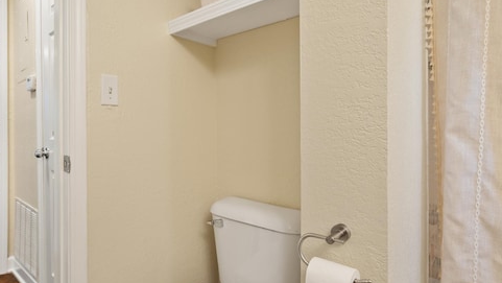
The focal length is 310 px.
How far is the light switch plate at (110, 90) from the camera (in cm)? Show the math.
Edges: (110, 74), (110, 106)
Physical span ≈ 11.7 cm
Span in the image = 106 − 74 = 32 px
Depth = focal length × physical span / span in the image = 310 × 11.7 / 32 = 113.3 cm
